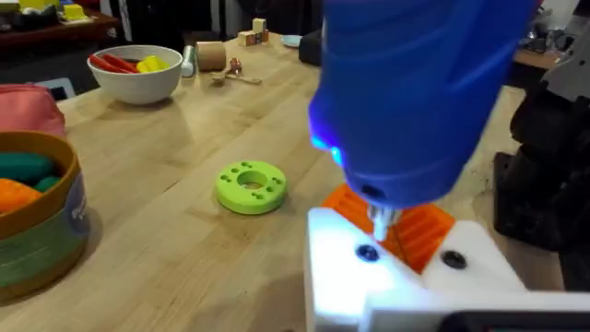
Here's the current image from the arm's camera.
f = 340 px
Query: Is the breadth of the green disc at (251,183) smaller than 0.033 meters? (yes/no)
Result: No.
